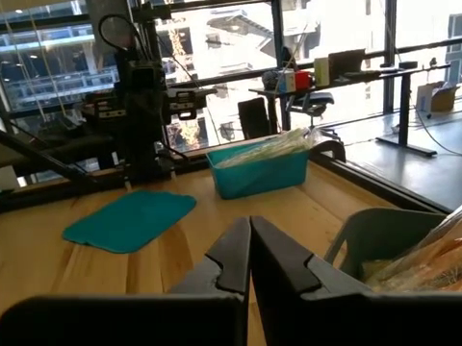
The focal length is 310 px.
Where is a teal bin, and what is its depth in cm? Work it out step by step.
Position in the image: (252, 178)
Edge pixels: (212, 177), (307, 156)
Apparent size = √((307 - 212)² + (177 - 156)²) = 97 px
Real size ≈ 18.1 cm
Depth = focal length · real size / apparent size = 310 · 18.1 / 97 = 57.8 cm
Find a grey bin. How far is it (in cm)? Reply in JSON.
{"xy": [383, 231], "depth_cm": 31.3}
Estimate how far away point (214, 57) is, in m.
3.553
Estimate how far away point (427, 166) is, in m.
2.675
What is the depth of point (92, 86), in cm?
336.6
